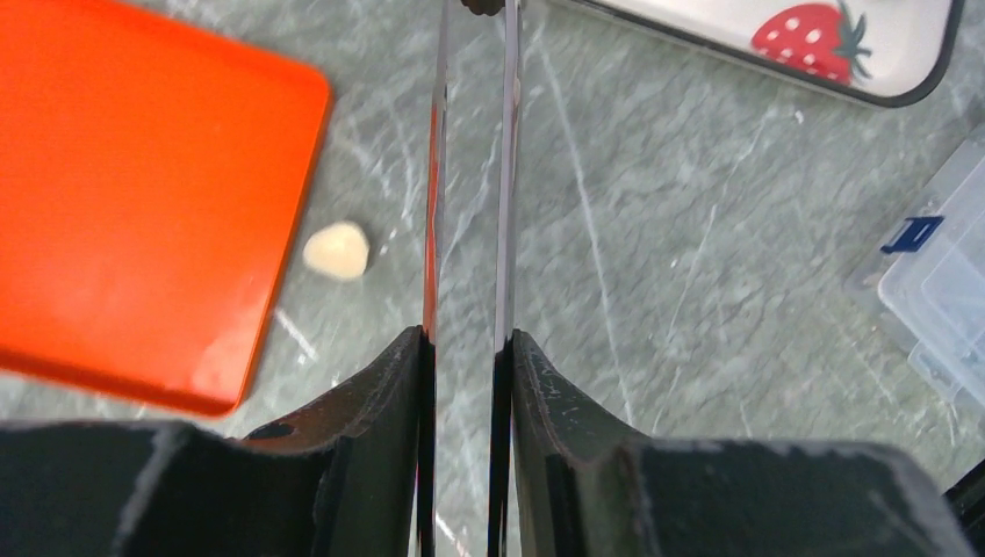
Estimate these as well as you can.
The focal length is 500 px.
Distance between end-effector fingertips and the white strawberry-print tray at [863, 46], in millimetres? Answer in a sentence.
The white strawberry-print tray at [863, 46] sits 351 millimetres from the gripper's fingertips.
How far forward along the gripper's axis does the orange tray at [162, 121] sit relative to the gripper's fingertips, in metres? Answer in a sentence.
For the fingertips to be even with the orange tray at [162, 121], the arm must advance 0.159 metres.
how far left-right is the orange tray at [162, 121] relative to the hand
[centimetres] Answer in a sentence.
The arm's lateral step to align the jaws with the orange tray at [162, 121] is 17.7 centimetres left.
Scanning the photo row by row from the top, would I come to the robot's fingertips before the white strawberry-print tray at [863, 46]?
No.
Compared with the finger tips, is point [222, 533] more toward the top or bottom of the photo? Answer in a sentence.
Point [222, 533] is nearer the bottom of the photo than the finger tips.
